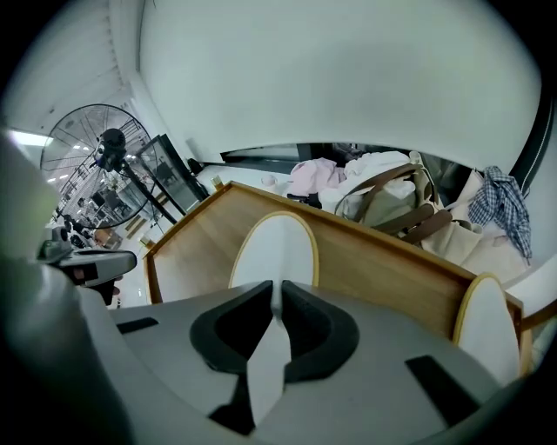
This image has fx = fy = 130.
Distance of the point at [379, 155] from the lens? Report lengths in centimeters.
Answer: 34 centimeters
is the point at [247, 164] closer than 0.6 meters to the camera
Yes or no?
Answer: No
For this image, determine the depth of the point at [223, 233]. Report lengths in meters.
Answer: 0.23 meters
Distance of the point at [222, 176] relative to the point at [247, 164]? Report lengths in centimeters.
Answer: 34 centimeters
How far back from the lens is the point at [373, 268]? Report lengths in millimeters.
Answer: 124 millimeters
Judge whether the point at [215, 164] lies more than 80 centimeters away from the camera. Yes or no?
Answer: Yes
